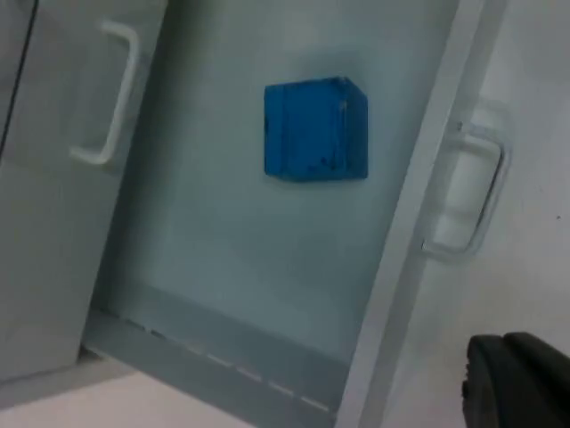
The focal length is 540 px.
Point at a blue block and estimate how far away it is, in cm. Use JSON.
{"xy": [315, 118], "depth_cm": 30.8}
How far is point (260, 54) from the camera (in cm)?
38.8
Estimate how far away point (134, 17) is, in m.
0.29
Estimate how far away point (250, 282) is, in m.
0.38
